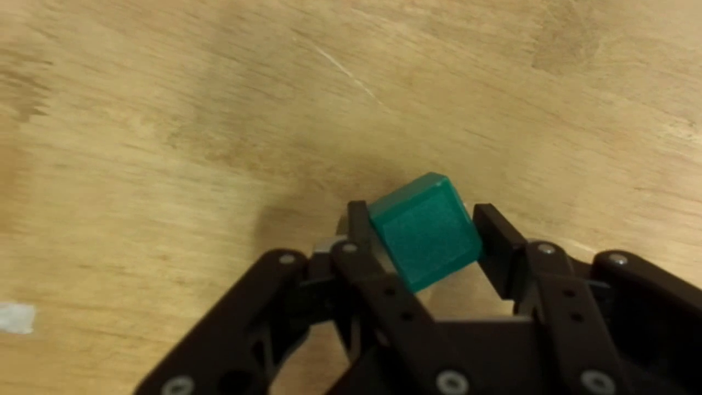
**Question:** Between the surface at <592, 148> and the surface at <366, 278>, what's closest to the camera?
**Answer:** the surface at <366, 278>

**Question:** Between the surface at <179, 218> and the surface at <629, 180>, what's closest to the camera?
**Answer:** the surface at <179, 218>

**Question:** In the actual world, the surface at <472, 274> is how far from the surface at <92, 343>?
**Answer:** 16.9 cm

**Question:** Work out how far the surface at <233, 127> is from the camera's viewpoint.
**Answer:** 16.5 cm

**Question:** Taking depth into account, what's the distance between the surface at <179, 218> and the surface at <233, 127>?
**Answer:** 4.4 cm

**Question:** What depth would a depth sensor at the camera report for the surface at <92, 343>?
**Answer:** 17.0 cm

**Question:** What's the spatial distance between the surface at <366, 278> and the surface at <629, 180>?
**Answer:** 16.1 cm

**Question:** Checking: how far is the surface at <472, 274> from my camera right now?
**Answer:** 18.8 cm

